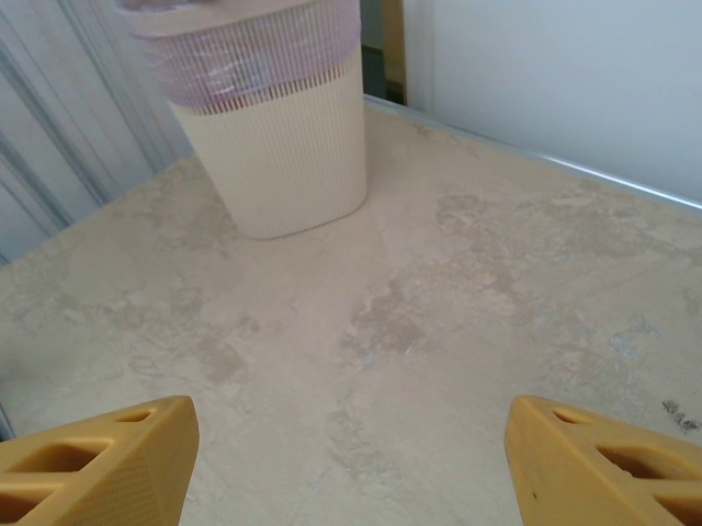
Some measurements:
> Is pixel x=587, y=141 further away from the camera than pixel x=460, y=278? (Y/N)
Y
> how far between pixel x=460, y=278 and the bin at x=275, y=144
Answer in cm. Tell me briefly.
I get 26.4 cm.
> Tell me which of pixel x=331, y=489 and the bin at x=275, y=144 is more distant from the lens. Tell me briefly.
The bin at x=275, y=144.
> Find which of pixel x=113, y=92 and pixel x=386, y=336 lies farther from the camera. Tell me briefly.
Looks like pixel x=113, y=92.
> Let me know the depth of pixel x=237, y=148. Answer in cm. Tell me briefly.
47.9 cm, roughly.
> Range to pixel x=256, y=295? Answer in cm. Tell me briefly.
Estimated at 53.6 cm.
